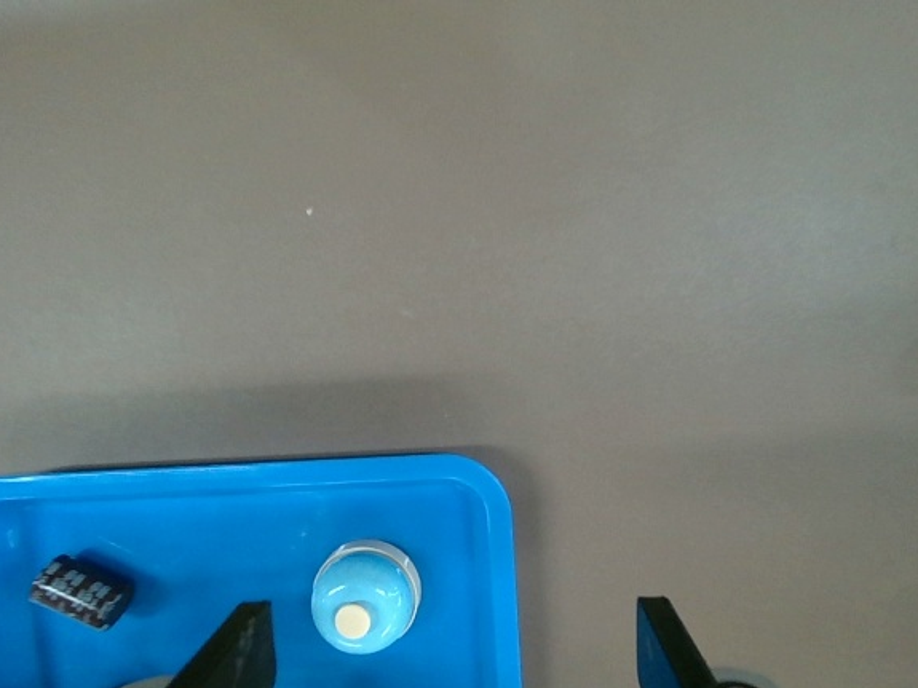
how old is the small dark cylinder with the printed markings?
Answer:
Can't tell its age from a photo.
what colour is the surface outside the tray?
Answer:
greyish brown
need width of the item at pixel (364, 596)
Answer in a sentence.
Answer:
To fit around the item at pixel (364, 596), the fingers should spread 2.5 in.
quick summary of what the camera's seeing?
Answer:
A corner of a tray on a plain surface, holding a small dark cylinder and a rounded light blue item with a cream dot, with dark gripper fingers at the bottom edge.
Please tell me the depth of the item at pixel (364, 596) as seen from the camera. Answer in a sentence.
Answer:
The item at pixel (364, 596) is at a depth of 13.6 in.
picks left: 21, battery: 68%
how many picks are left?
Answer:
There are 21 picks left.
